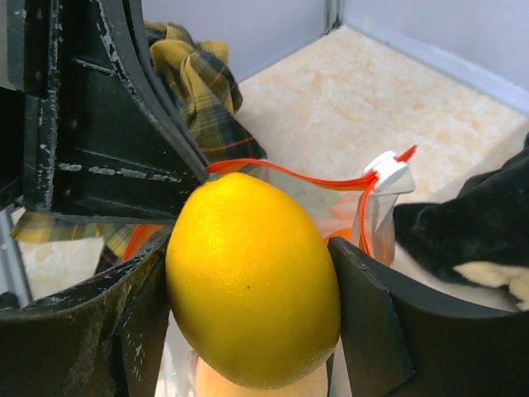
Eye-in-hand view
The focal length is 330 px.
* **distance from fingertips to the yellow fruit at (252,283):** 2.0 in
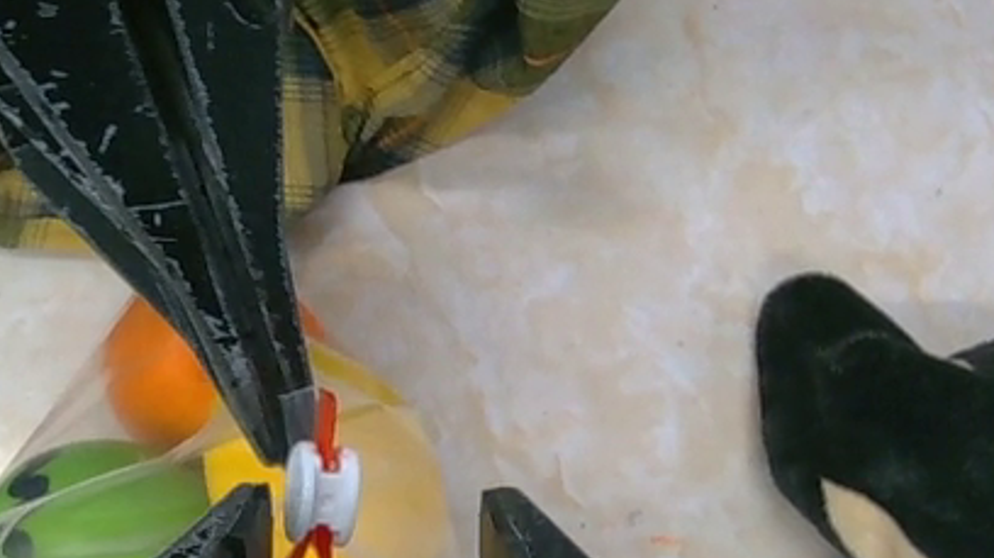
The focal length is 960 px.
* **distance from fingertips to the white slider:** 0.5 in
